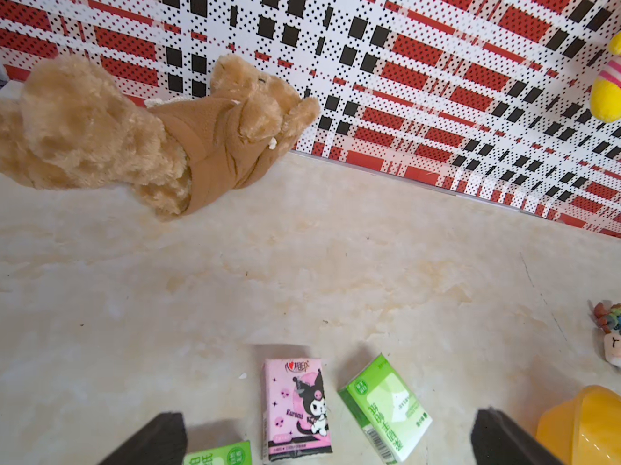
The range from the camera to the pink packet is 0.259 meters.
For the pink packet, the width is 0.052 meters.
